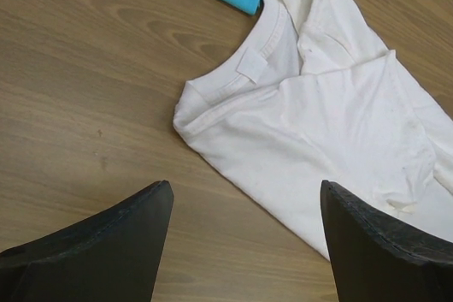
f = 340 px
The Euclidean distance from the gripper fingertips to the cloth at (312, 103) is 227 millimetres.
